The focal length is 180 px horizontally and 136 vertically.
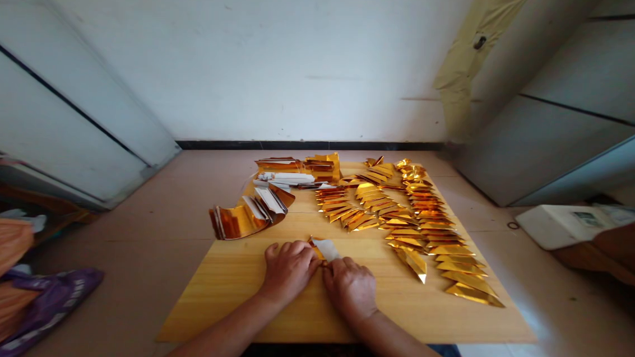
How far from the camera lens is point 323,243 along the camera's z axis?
0.386 meters

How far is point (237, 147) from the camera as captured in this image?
68.84 inches

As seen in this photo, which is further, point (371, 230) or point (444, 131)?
point (444, 131)

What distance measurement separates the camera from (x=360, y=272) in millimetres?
291

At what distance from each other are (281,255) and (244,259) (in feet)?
0.322

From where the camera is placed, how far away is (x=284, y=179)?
0.502 meters

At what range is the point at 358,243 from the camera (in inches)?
15.41

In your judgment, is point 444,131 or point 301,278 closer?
point 301,278

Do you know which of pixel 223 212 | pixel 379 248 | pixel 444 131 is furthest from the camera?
pixel 444 131

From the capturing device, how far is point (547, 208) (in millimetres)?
822

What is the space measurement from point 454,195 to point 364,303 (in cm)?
138.7

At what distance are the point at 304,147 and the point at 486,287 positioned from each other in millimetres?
1661

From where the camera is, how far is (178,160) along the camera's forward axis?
1.691 m

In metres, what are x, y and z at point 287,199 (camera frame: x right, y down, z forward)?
(-0.077, 0.075, 0.477)

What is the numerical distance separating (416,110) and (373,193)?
4.261 ft

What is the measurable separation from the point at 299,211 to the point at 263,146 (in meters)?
1.450

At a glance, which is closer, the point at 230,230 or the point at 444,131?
the point at 230,230

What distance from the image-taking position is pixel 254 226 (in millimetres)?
419

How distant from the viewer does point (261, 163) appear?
602mm

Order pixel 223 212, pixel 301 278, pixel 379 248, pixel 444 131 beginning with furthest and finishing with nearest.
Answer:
pixel 444 131
pixel 223 212
pixel 379 248
pixel 301 278

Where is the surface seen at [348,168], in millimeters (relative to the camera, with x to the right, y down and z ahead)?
(116, -48, 638)

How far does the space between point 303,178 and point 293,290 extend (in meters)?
0.326

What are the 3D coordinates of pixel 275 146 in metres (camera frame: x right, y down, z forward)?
(-0.389, -0.401, 1.730)
